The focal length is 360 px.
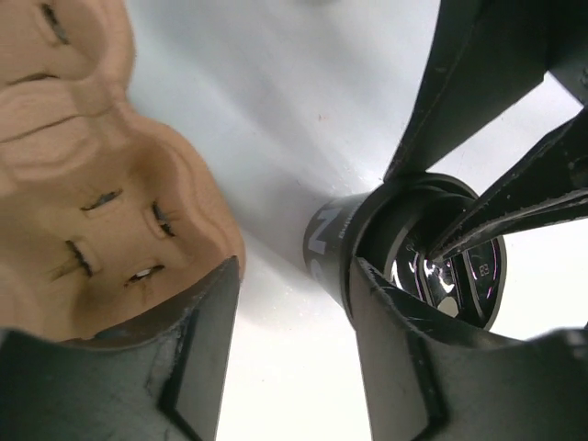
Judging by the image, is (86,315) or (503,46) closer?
(503,46)

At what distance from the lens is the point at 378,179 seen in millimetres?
264

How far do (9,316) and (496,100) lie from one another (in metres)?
0.21

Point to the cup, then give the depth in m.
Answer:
[336, 246], 0.162 m

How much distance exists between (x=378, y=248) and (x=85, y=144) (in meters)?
0.13

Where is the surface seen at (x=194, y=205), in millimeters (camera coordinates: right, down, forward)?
(-47, -8, 162)

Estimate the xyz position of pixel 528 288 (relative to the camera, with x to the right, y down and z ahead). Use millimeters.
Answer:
(211, 59, 324)

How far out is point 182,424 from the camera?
78 millimetres

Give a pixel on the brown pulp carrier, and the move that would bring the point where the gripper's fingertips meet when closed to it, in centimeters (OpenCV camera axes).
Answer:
(84, 183), offset (-9.5, -3.6, 1.2)

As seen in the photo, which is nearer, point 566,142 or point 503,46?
point 566,142

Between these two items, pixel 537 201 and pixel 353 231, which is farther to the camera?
pixel 353 231

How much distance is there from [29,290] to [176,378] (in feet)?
0.37

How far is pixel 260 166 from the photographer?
23.4 centimetres

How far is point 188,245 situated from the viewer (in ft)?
0.63

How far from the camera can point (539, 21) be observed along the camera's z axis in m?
0.11

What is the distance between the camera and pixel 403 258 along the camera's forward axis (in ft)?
0.49

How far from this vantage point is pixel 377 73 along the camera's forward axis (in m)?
0.26

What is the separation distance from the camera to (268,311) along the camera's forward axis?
0.797ft

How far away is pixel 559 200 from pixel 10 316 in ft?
0.65
